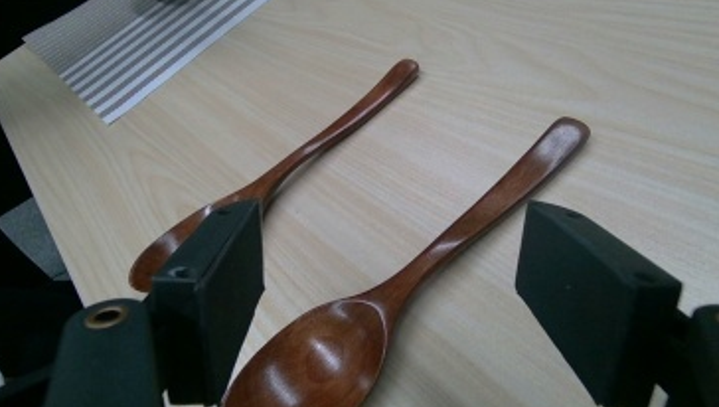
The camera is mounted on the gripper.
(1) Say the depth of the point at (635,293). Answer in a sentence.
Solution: Its depth is about 6.6 cm.
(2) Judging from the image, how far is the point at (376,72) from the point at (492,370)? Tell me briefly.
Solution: Estimated: 17.9 cm.
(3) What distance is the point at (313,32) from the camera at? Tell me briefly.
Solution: Roughly 30.8 cm from the viewpoint.
